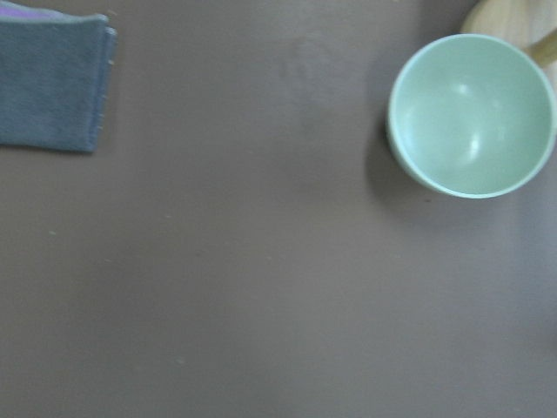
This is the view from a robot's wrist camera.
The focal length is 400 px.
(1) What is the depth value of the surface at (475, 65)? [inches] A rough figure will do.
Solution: 14 inches
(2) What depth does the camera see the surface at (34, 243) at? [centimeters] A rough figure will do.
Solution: 35 centimeters
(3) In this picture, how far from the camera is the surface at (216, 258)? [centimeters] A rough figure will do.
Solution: 36 centimeters
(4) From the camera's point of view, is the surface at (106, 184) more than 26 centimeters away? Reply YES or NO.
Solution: YES
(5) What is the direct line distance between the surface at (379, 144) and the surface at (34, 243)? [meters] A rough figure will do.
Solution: 0.32 meters
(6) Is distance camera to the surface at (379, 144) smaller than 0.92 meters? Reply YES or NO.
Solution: YES
